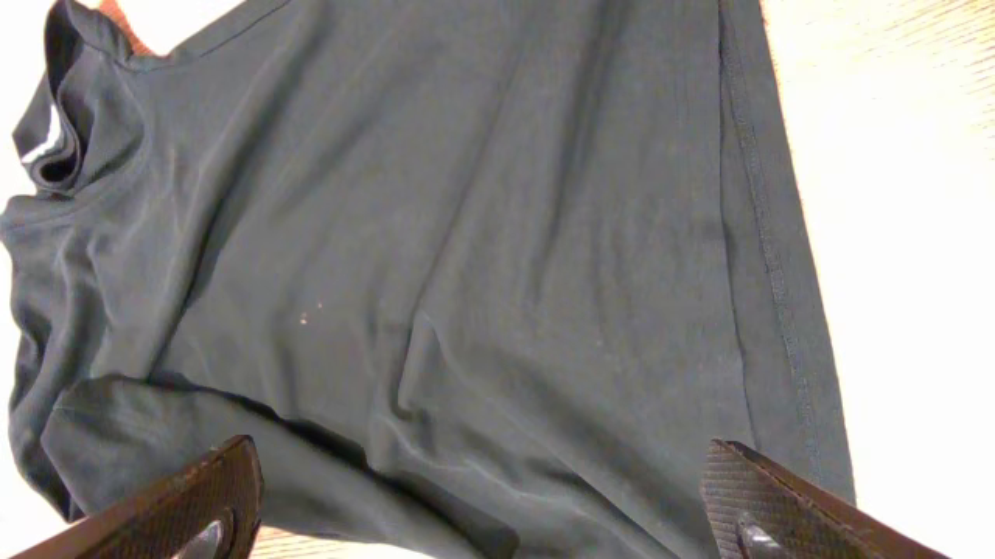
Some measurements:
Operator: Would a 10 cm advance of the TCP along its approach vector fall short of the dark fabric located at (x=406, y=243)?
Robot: Yes
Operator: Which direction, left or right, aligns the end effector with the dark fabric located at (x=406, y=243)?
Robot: Left
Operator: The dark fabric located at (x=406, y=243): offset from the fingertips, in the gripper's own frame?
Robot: 5.4 cm left / 3.7 cm down / 21.6 cm forward
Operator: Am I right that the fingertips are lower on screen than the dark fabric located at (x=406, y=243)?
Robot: Yes
